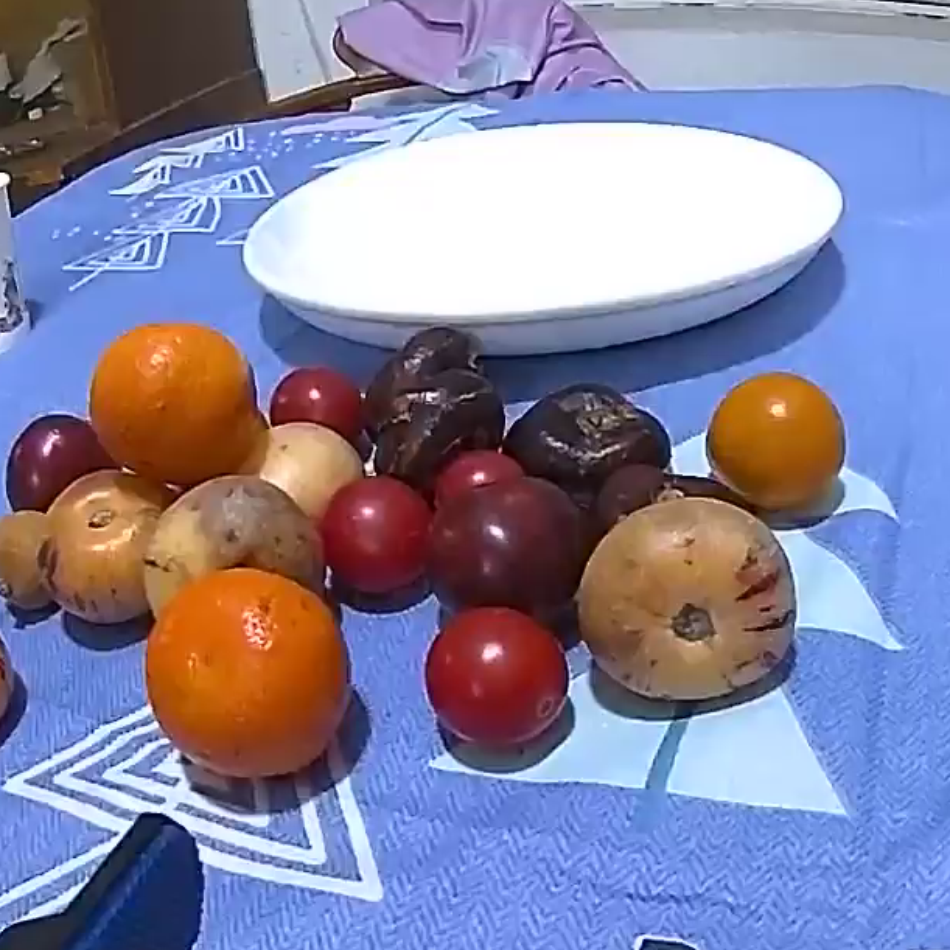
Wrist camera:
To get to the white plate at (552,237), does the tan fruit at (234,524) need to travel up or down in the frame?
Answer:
Up
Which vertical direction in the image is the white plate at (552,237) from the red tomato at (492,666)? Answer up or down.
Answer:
Up
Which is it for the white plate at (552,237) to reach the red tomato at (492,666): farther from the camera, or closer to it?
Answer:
Closer
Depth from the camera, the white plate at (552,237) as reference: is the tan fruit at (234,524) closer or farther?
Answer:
Closer
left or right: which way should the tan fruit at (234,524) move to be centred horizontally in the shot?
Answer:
Right
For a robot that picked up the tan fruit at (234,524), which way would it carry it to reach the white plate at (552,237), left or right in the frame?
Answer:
Right
